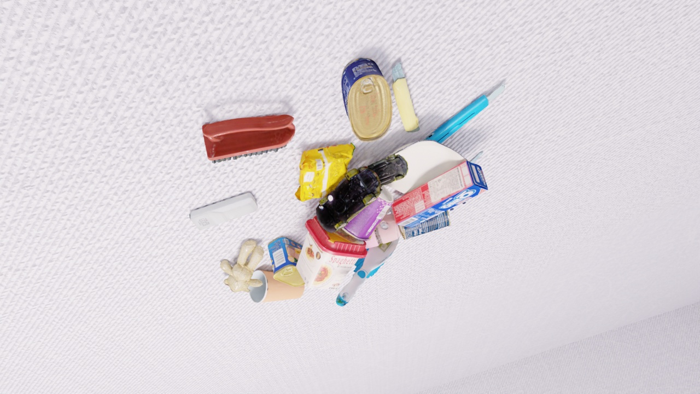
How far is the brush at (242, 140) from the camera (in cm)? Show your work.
Edge pixels: (204, 143), (294, 126)
Actual span across the view ≈ 14.6 cm
Apparent span = sqrt((294 - 204)^2 + (143 - 126)^2) = 92 px
Focal length ≈ 500 px
Depth = focal length * actual span / apparent span = 500 * 14.6 / 92 = 79.3 cm
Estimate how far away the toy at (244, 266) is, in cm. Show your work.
Edge pixels: (248, 239), (247, 292)
Actual span across the view ≈ 11.8 cm
Apparent span = sqrt((248 - 247)^2 + (292 - 239)^2) = 53 px
Depth = focal length * actual span / apparent span = 500 * 11.8 / 53 = 111.3 cm
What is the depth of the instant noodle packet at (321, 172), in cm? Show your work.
Edge pixels: (300, 159), (351, 159)
Actual span across the view ≈ 9.5 cm
Apparent span = 351 - 300 = 51 px
Depth = focal length * actual span / apparent span = 500 * 9.5 / 51 = 93.1 cm
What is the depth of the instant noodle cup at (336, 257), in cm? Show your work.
Edge pixels: (305, 223), (365, 256)
Actual span across the view ≈ 14.0 cm
Apparent span = sqrt((365 - 305)^2 + (256 - 223)^2) = 68 px
Depth = focal length * actual span / apparent span = 500 * 14.0 / 68 = 102.9 cm
